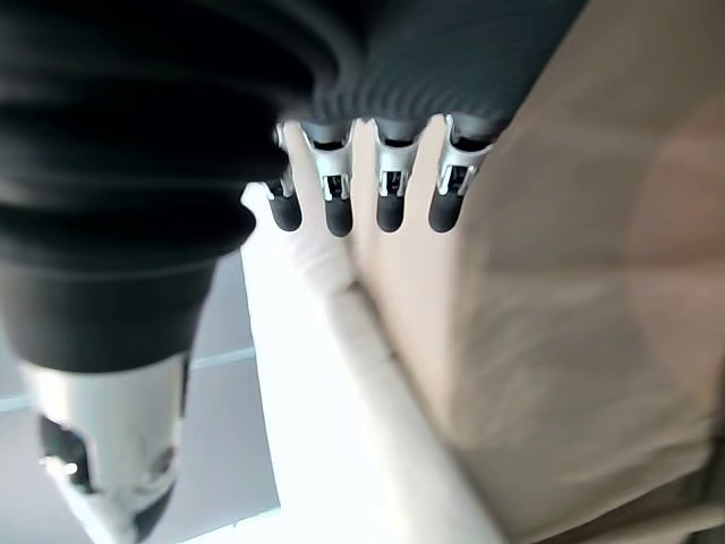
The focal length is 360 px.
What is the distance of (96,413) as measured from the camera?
6.5 cm

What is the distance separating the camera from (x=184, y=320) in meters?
0.068

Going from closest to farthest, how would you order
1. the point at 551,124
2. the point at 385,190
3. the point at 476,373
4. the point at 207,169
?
1. the point at 207,169
2. the point at 385,190
3. the point at 551,124
4. the point at 476,373

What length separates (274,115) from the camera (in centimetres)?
6.2

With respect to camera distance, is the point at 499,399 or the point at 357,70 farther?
the point at 499,399

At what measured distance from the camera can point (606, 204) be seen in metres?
0.254

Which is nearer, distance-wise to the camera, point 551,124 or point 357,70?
point 357,70

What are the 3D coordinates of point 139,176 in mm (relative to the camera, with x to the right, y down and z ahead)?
(-29, -16, 51)

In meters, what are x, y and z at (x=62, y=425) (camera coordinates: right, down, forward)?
(-0.052, 0.025, 0.065)

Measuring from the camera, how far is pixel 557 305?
26.7 centimetres

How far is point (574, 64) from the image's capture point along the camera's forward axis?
8.75 inches

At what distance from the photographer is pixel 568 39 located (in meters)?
0.216

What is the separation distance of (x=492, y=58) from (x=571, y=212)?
8.72 inches

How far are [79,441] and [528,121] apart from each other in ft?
0.870

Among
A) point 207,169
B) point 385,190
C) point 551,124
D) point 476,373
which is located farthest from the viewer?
point 476,373

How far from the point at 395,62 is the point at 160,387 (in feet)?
0.250

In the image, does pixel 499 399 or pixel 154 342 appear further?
pixel 499 399

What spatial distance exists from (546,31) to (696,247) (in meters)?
0.326

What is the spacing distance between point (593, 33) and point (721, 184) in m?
0.167

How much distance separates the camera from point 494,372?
10.67 inches

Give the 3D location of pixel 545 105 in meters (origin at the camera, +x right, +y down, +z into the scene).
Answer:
(0.126, -0.115, 0.225)

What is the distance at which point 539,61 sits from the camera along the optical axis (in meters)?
0.081

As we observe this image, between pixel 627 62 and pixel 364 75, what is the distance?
0.263m
